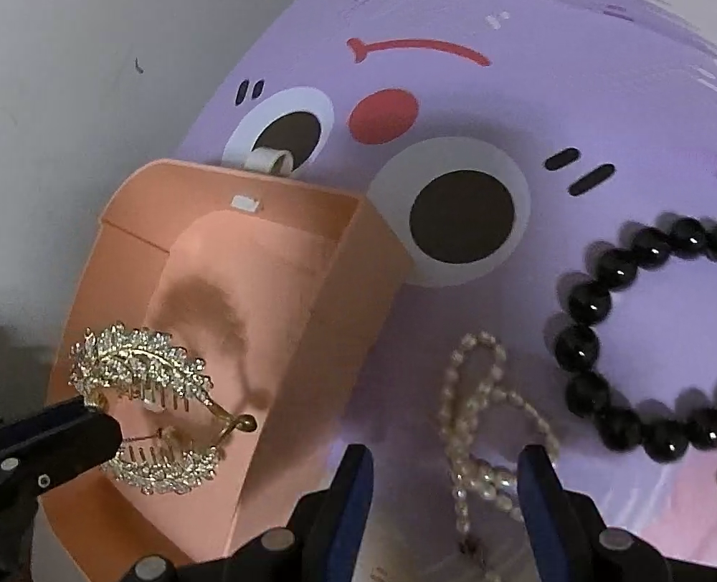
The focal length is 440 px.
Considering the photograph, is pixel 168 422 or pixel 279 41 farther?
pixel 279 41

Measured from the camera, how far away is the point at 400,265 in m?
0.153

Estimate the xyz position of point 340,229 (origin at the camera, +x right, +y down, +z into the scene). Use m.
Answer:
(-0.007, -0.022, 0.154)

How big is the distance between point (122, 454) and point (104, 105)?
24.31 inches

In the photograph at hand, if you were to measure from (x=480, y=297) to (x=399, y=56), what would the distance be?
0.134 metres

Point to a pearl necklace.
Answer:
(469,421)

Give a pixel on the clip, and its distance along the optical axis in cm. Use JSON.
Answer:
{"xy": [139, 360], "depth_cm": 13.7}

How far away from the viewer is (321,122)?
0.202 metres

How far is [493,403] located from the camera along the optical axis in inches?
5.30

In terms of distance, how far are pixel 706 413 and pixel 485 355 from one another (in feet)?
0.251

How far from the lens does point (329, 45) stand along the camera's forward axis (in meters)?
0.222

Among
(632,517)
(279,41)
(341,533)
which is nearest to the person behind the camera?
(341,533)

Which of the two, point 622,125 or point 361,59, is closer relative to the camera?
point 622,125

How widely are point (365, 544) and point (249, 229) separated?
0.454ft

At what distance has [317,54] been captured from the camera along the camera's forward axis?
0.223 meters

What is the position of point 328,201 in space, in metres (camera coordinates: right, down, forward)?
(-0.009, -0.027, 0.131)

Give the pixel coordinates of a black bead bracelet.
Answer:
(679,343)

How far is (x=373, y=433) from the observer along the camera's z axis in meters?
0.148

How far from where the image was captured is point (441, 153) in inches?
6.73

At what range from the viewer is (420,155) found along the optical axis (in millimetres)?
174
